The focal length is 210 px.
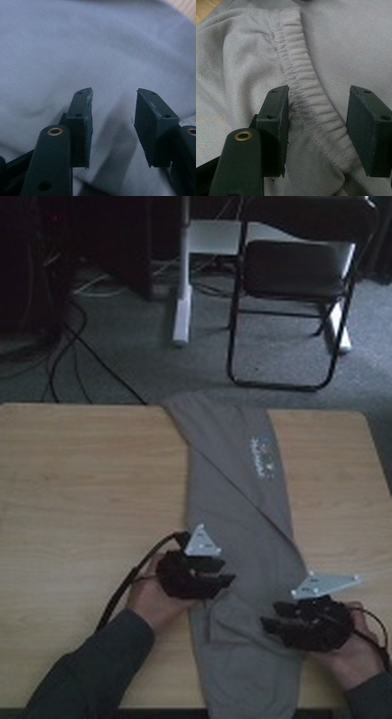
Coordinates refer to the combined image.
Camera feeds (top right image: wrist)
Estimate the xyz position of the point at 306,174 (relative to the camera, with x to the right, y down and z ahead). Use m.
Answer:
(0.005, 0.032, 0.087)

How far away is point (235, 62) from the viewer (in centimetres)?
12.0

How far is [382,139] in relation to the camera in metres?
0.07

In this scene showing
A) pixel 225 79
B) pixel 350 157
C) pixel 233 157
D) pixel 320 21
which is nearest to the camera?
pixel 233 157

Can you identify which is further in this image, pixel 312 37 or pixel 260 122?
pixel 312 37

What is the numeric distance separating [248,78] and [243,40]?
0.03 metres

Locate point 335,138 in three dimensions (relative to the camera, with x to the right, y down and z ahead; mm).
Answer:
(19, 18, 93)

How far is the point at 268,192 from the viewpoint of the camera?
0.09 m

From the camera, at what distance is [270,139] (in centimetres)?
7.2

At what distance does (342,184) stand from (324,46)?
8.2cm

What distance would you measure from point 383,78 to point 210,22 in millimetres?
127

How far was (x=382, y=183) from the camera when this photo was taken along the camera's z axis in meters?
0.08

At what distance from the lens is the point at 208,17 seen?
0.541 feet

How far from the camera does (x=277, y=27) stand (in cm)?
13.5

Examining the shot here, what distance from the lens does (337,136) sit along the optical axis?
0.09m

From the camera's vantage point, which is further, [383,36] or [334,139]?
[383,36]

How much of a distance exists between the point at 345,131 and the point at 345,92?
0.076ft

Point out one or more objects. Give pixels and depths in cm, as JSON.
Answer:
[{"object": "elastic waistband", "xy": [306, 94], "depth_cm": 10.5}]
